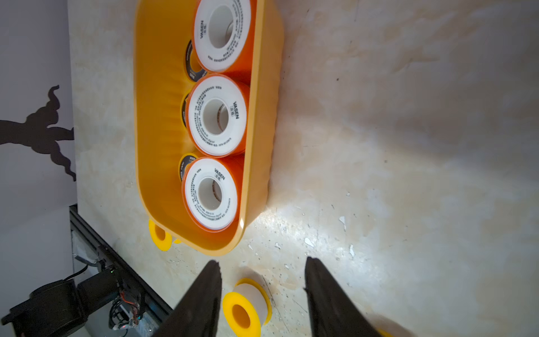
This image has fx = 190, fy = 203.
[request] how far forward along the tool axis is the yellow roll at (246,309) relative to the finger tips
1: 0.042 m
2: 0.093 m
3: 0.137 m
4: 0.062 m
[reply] 4
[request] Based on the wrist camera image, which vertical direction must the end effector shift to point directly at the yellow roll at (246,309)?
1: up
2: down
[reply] 2
